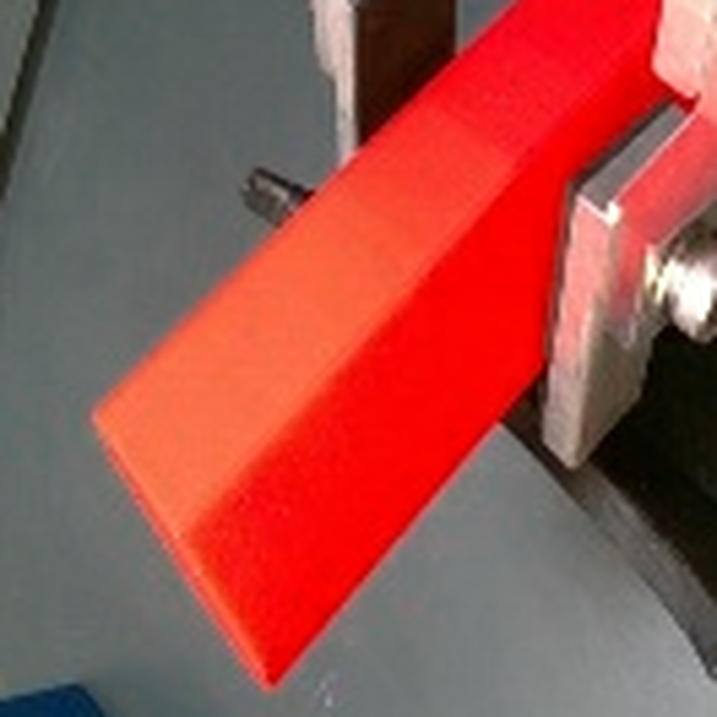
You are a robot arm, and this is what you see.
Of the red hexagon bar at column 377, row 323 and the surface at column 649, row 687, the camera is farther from the surface at column 649, row 687.
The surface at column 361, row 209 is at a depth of 124 mm.
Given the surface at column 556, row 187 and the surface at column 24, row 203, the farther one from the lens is the surface at column 24, row 203.
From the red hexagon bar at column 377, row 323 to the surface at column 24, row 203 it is 305 mm.
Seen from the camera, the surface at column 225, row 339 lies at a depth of 114 mm.
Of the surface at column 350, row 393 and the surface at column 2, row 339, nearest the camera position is the surface at column 350, row 393.
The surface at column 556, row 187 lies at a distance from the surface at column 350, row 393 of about 45 mm.
